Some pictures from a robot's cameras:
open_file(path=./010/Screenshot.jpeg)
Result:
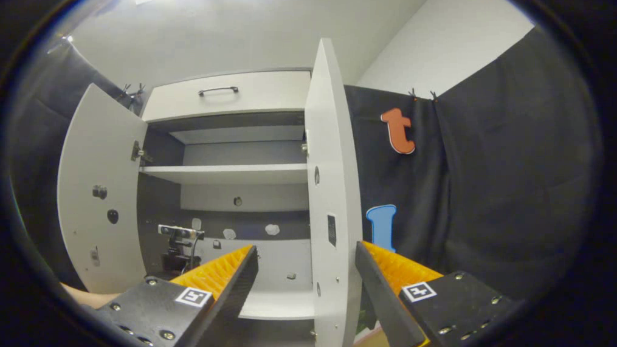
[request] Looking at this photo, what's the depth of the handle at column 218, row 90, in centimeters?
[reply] 44.9 centimetres.
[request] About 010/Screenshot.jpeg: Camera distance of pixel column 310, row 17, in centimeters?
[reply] 134.7 centimetres.
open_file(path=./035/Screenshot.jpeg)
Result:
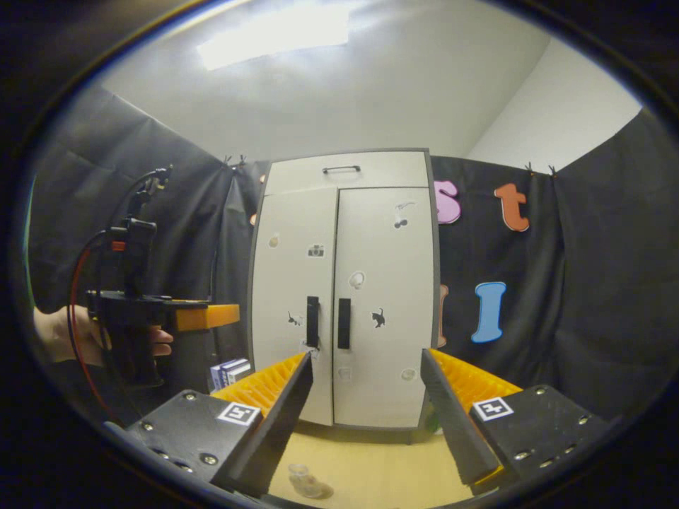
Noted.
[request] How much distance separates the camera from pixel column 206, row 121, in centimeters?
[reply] 177.5 centimetres.
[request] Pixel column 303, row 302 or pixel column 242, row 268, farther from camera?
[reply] Pixel column 242, row 268.
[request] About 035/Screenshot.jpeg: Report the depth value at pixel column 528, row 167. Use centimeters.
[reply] 91.7 centimetres.
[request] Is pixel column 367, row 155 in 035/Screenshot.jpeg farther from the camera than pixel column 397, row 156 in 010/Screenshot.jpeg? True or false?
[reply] False.
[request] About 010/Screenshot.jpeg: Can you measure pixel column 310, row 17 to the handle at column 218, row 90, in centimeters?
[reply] 177.4 centimetres.
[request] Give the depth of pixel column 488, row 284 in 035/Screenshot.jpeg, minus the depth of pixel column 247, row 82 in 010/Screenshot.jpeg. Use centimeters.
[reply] 35.9 centimetres.
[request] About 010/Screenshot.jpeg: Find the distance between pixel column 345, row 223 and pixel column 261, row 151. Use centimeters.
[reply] 58.8 centimetres.
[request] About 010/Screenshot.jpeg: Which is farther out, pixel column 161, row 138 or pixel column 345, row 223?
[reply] Pixel column 161, row 138.
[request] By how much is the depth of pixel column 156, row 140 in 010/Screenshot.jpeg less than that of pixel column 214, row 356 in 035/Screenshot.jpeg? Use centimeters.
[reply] 40.9 centimetres.
